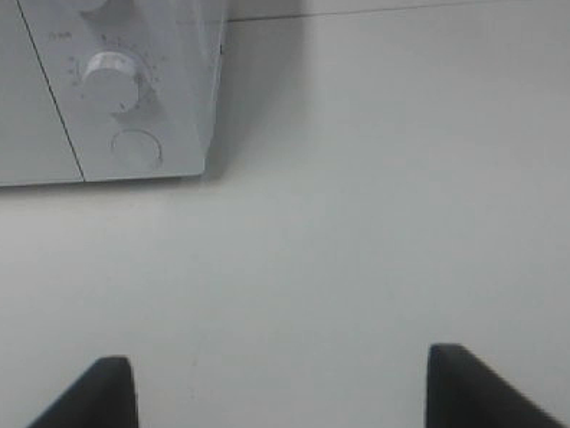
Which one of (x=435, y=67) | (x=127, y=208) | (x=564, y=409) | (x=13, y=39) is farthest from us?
(x=435, y=67)

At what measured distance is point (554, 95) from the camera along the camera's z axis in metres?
0.605

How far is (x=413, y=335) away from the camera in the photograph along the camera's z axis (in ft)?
1.470

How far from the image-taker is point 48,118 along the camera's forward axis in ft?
1.630

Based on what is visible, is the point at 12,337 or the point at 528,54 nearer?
the point at 12,337

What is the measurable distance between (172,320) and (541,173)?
0.292m

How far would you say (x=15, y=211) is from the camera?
21.70 inches

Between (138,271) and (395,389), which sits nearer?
(395,389)

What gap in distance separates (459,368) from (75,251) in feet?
1.461

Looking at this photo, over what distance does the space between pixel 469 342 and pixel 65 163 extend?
309mm

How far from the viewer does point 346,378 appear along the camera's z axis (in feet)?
1.409

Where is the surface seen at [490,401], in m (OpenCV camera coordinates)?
(0.027, 0.025, 0.097)

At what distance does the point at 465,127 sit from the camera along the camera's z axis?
0.584 meters

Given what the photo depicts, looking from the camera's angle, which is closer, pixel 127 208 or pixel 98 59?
pixel 98 59

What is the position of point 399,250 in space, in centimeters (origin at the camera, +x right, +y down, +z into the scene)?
(7.9, 2.5, 49.7)

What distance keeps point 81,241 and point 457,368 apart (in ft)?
1.481

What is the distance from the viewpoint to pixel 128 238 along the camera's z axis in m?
0.522

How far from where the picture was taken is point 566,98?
0.602m

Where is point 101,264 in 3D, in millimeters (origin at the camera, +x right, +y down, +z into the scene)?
(-130, 36, 506)

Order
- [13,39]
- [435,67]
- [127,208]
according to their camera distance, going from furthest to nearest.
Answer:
1. [435,67]
2. [127,208]
3. [13,39]

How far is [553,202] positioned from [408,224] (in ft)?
0.343

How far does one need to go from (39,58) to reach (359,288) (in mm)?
257

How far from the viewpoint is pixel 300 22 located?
71.5 cm
